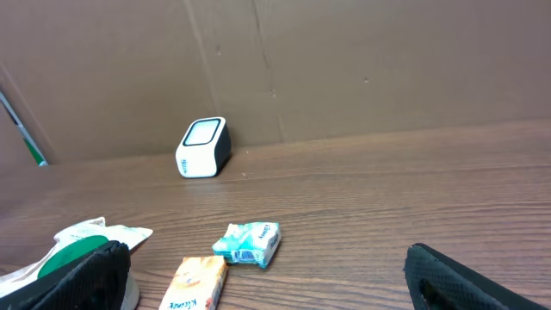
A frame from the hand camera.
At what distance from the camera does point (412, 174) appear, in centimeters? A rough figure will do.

~44 centimeters

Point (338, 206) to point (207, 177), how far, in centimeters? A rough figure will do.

~29 centimeters

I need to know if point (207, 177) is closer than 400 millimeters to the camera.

no

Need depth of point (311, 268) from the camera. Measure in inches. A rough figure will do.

~13 inches

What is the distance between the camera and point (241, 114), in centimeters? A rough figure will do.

~66 centimeters

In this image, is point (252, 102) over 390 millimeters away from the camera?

yes

